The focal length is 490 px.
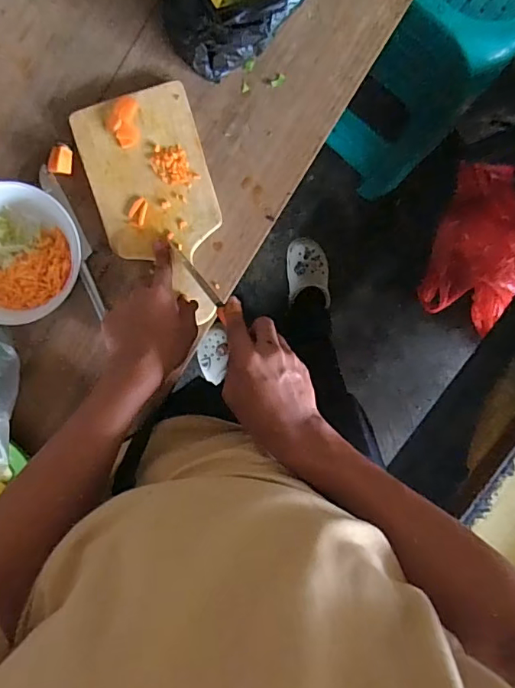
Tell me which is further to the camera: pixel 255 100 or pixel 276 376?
pixel 255 100

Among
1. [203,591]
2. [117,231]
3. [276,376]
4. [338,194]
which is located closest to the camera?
[203,591]

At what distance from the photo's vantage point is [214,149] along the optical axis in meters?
0.592

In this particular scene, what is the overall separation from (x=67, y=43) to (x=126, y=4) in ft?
0.278

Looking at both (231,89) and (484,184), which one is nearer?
(231,89)

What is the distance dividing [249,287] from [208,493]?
105.1cm

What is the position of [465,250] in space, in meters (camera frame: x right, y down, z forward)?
(0.569, -0.258, 1.365)

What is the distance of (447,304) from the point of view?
1.402 metres

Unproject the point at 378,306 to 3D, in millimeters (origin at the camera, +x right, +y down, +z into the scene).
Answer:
(345, -109, 1418)

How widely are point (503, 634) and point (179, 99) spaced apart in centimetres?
60.2

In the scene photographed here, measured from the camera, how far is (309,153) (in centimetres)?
60.1

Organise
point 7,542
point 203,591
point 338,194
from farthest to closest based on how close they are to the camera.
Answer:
1. point 338,194
2. point 7,542
3. point 203,591

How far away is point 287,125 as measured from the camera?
598mm

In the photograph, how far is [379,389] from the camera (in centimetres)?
143.2

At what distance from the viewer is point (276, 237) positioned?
4.369 feet

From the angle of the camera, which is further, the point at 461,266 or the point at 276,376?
the point at 461,266

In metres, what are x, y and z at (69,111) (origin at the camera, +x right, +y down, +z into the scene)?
(-0.232, -0.287, 0.580)

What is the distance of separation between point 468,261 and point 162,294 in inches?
43.62

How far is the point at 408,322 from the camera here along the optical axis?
4.679 feet

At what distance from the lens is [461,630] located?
1.235 ft

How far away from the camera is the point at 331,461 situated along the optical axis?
1.492 feet

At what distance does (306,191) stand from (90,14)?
0.813 m

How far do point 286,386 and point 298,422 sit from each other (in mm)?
36
